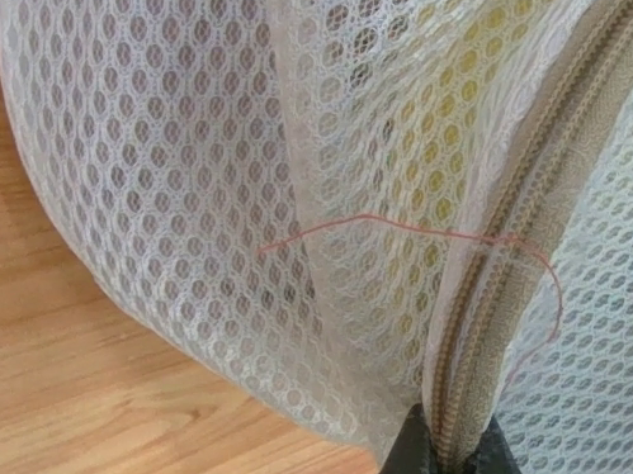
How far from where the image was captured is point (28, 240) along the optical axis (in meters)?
0.192

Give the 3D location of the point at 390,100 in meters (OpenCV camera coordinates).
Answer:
(0.011, -0.020, 0.125)

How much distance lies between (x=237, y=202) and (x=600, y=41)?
0.068 meters

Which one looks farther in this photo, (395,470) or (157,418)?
(157,418)

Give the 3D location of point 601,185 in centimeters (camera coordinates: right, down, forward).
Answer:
(5.0, -0.9, 13.9)

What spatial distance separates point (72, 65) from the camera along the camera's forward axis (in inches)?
6.08

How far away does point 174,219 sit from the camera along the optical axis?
0.155m

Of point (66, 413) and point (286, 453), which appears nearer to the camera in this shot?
point (66, 413)

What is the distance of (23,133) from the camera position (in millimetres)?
167

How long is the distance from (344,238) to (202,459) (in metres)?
0.110

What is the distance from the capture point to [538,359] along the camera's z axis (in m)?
0.143

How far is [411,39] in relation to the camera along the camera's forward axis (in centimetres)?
12.3

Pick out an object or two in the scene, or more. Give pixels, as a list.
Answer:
- white mesh zip pouch (244, 143)

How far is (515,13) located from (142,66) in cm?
6.4

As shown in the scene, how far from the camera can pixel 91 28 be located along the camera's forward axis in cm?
15.0

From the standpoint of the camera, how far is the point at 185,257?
0.515 ft

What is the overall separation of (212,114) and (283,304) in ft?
0.115

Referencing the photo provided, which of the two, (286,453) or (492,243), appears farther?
(286,453)
